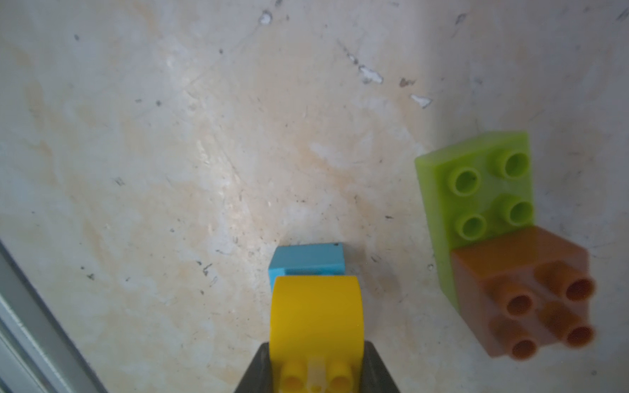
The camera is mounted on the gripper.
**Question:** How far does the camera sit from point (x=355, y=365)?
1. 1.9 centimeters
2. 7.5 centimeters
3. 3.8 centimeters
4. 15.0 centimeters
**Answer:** 2

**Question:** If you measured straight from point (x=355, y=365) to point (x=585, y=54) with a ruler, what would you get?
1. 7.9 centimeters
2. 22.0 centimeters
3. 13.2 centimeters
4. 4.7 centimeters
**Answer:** 3

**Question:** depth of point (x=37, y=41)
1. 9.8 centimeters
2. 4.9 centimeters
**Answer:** 1

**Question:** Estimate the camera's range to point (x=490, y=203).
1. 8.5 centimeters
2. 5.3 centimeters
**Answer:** 1

